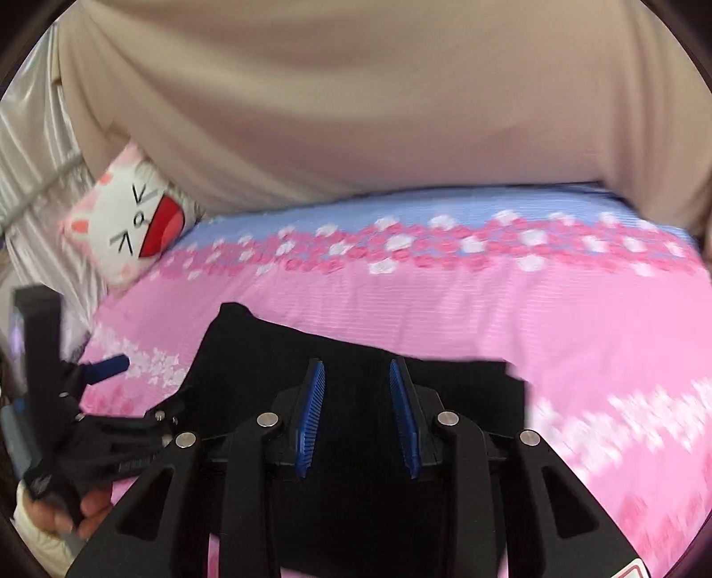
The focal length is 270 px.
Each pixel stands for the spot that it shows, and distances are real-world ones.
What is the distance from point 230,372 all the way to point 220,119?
426mm

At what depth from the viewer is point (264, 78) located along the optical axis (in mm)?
287

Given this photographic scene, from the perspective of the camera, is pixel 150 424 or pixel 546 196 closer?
pixel 150 424

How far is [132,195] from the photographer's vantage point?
0.52 metres

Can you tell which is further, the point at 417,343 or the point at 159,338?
the point at 159,338

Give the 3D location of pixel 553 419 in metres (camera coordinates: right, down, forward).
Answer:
(0.160, 0.097, 0.166)

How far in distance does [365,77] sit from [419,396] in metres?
0.36

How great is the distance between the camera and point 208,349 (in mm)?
271

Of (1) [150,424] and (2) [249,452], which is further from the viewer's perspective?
(1) [150,424]

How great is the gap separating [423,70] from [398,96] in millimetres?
49

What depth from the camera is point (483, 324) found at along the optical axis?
25.5 cm

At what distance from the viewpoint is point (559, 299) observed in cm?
24.5

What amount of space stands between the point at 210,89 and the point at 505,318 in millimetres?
542

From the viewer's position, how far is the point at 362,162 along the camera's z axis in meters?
0.39

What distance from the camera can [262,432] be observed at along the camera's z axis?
7.0 centimetres

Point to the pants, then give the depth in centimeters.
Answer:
(249, 351), 25.9 centimeters

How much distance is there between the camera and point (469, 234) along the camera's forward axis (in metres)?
0.36

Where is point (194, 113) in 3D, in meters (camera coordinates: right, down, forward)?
(-0.309, -0.355, 0.366)
